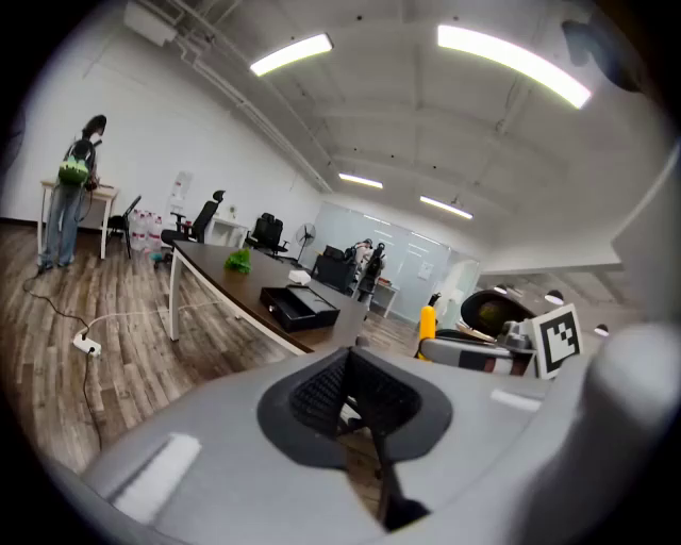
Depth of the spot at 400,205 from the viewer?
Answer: Estimated at 13.0 feet.
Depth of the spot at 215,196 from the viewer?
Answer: Estimated at 5.8 feet.
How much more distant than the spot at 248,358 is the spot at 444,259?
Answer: 8.1 feet.
